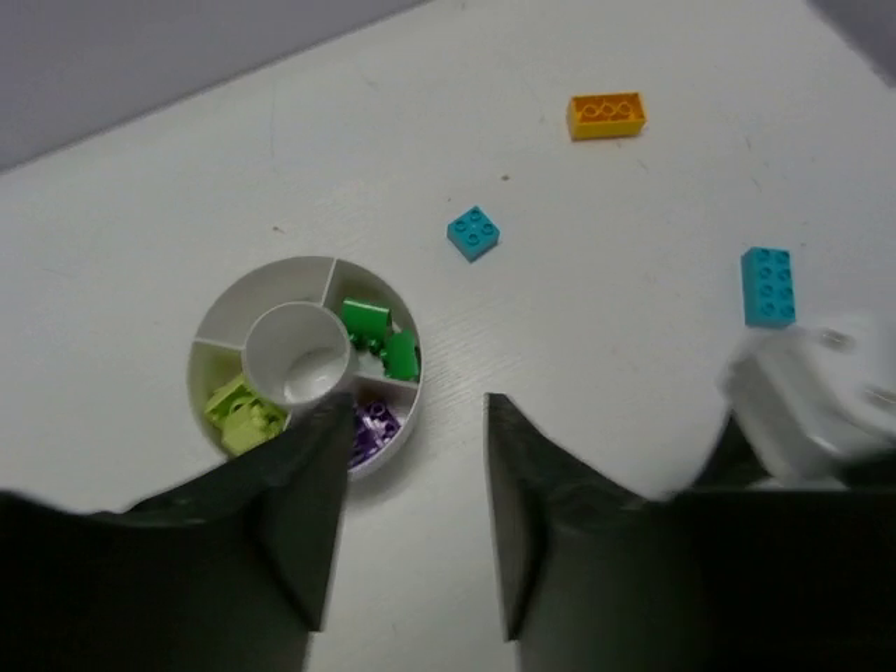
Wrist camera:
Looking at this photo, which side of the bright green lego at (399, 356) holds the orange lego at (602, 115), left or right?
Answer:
right
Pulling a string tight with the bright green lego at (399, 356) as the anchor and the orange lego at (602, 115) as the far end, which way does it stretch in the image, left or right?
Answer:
right
